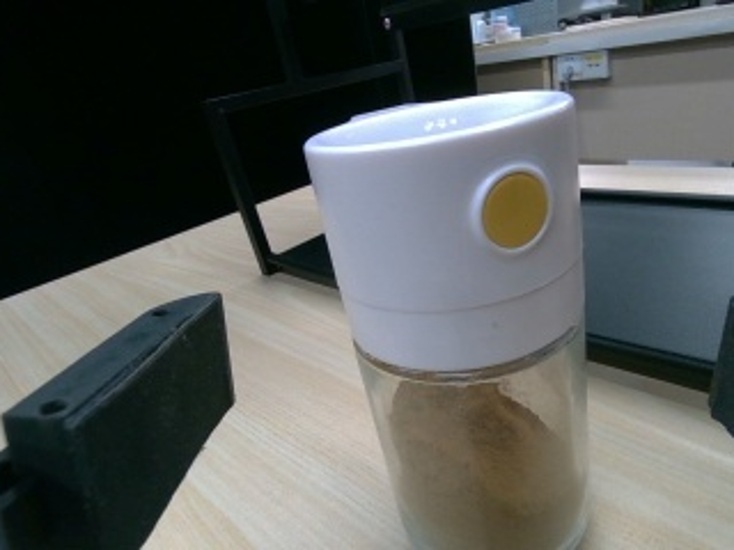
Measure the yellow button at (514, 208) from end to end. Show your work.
Physical size ≈ 1.6 cm
Endpoints: (514, 173), (514, 248)
Apparent size = 248 − 173 = 75 px
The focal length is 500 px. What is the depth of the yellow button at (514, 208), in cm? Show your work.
Distance = focal length × physical size ÷ apparent size = 500 × 1.6 ÷ 75 = 10.7 cm
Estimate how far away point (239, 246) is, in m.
0.520
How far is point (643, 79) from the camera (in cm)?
149.4
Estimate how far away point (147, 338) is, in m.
0.075
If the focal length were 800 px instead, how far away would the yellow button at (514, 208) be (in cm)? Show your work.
Distance = focal length × physical size ÷ apparent size = 800 × 1.6 ÷ 75 = 17.1 cm
